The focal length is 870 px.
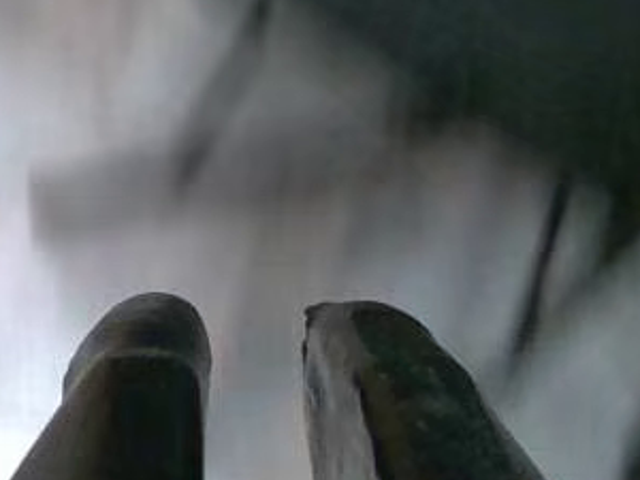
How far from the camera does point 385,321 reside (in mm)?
88

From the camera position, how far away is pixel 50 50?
0.818 meters

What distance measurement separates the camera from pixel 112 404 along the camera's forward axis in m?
0.067

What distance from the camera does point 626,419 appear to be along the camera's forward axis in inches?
35.59

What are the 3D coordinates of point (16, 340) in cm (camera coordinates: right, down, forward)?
(-26.4, 8.6, 71.8)

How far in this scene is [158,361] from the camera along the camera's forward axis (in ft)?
0.244

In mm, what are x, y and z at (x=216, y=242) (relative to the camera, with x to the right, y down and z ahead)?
(-99, 1, 817)

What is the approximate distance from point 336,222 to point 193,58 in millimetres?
220

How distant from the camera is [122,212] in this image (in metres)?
0.797

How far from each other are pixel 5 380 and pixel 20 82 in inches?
11.44

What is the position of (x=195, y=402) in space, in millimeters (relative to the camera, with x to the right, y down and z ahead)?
(-11, 14, 75)

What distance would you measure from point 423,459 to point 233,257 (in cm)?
75.7

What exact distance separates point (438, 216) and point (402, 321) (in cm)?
81.3

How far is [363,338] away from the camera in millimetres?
83

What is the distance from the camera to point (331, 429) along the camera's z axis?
8.5cm

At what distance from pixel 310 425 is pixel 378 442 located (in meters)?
0.032

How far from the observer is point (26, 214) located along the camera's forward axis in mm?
763

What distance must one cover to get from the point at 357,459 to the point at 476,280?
83.0cm
